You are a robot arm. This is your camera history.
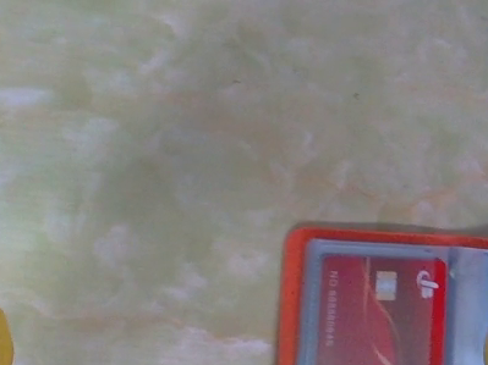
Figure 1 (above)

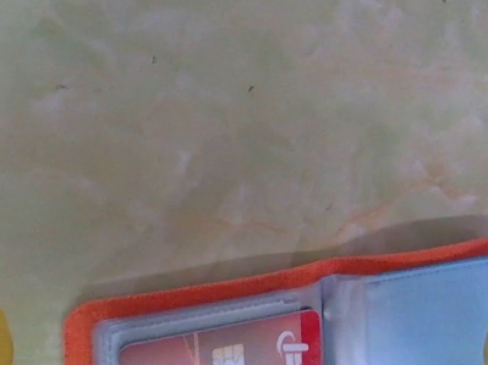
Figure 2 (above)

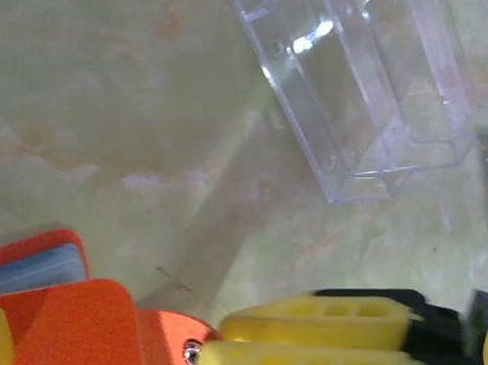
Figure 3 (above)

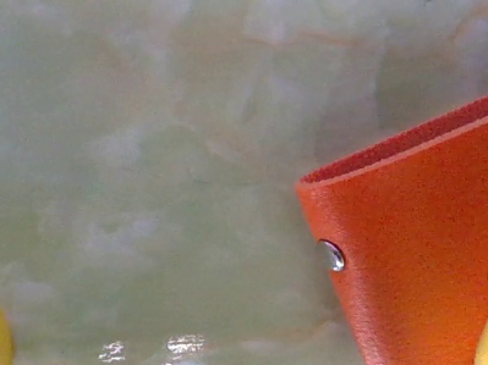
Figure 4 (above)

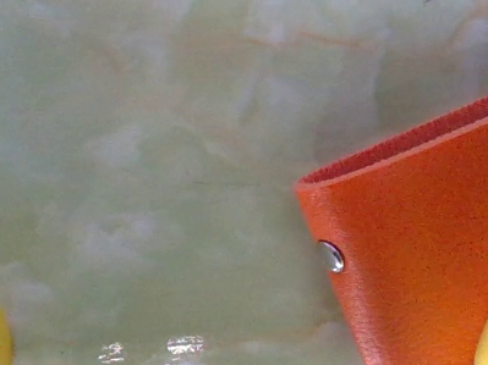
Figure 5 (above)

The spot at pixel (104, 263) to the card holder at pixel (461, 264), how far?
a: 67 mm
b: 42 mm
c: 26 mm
a: 67 mm
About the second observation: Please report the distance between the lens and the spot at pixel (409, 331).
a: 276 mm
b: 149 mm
b: 149 mm
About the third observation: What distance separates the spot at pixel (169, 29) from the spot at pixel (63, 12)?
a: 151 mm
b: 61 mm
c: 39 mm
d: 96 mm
c: 39 mm
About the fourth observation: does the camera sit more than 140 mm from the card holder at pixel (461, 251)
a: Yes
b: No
b: No
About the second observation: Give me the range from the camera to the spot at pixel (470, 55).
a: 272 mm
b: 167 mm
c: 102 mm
b: 167 mm
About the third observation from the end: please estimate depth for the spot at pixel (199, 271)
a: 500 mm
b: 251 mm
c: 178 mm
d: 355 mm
c: 178 mm
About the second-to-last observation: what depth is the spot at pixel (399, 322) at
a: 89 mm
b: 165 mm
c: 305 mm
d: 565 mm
a: 89 mm
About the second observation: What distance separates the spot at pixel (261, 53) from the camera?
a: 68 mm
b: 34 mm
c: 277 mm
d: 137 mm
d: 137 mm
